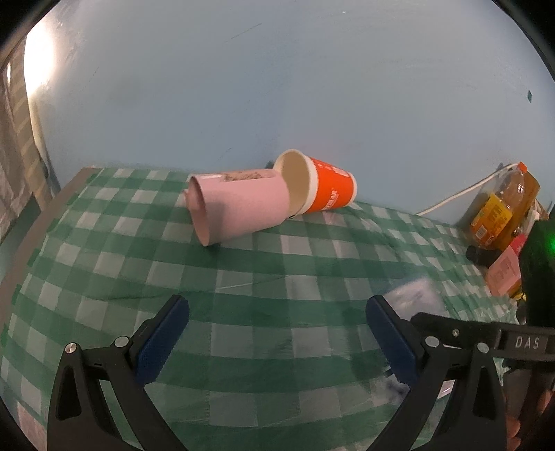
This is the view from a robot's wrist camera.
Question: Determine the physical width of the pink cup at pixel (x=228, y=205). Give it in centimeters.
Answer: Approximately 6.6 centimeters.

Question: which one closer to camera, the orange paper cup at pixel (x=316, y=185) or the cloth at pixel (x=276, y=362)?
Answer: The cloth.

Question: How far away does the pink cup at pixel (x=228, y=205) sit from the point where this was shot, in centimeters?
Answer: Approximately 19.4 centimeters.

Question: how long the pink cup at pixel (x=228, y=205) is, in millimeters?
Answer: Approximately 116 millimeters.

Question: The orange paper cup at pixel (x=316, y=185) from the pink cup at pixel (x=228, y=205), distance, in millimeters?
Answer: Approximately 113 millimeters.

